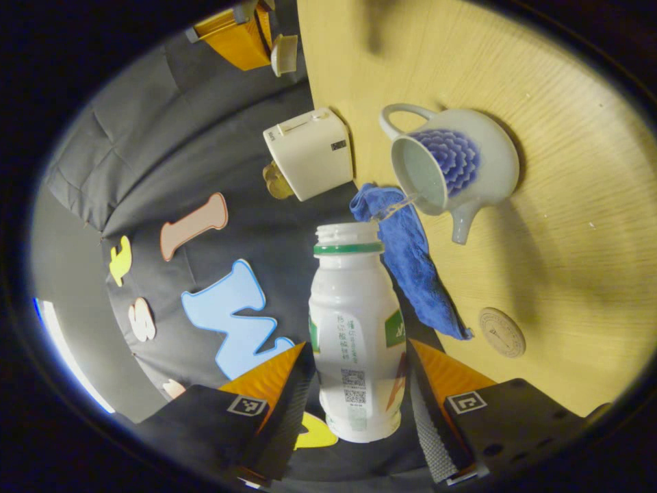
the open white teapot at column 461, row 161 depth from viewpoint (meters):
0.08
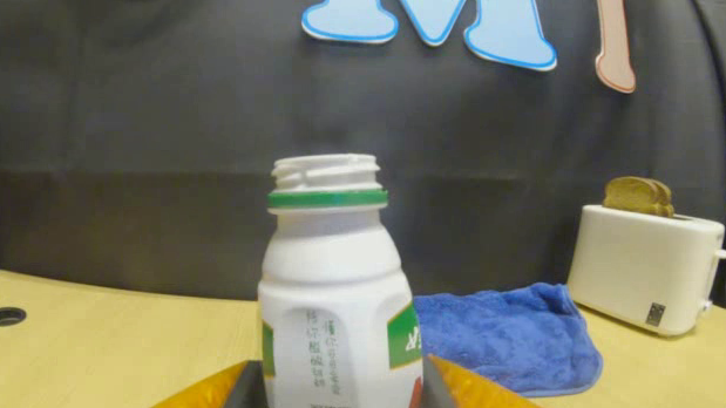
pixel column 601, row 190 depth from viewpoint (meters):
0.55
